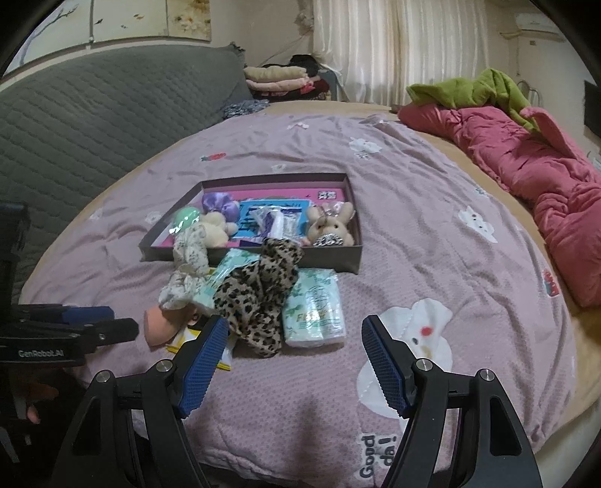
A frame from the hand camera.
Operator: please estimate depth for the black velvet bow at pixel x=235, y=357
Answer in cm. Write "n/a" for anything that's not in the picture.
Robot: n/a
Operator: Along the optical axis, what's the offset from the leopard scrunchie at pixel x=258, y=297 to the point at x=122, y=296, in cm? Write "n/a" for anything that's not in the picture.
Robot: 5.4 cm
Operator: Does the gap between the lens and the point at x=281, y=375 exceed 7.5 cm? Reply YES or NO.
Robot: YES
